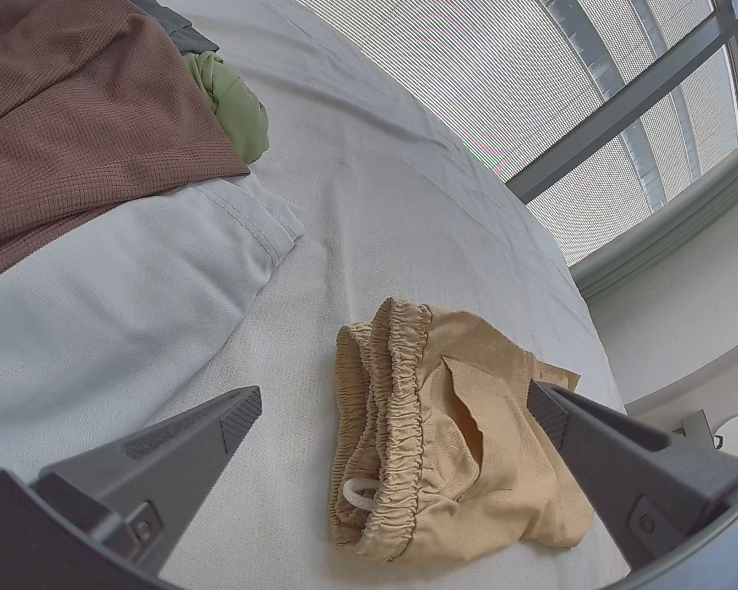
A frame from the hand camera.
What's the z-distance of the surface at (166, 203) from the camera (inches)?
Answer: 5.4 inches
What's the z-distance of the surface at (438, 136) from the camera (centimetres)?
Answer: 75.7 centimetres
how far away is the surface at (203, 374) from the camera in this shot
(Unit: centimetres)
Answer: 15.3 centimetres
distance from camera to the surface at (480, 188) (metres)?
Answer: 0.752 metres
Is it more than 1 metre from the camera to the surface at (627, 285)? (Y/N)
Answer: Y
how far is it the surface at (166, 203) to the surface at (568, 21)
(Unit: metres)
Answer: 1.467 metres
